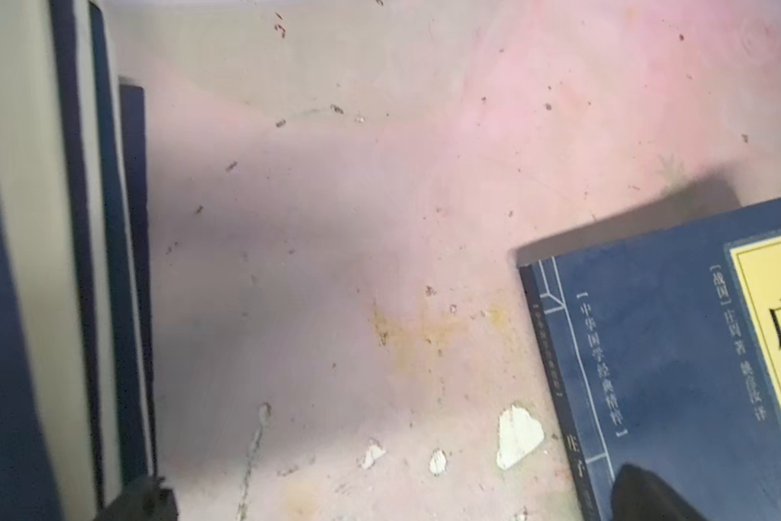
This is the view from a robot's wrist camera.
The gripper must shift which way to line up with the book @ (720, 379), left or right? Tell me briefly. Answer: Hmm, right.
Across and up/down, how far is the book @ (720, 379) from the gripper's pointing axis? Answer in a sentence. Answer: Move the gripper 12.1 cm to the right and 5.6 cm down.
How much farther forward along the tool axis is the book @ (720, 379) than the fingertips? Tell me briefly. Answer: The book @ (720, 379): 7.6 cm.
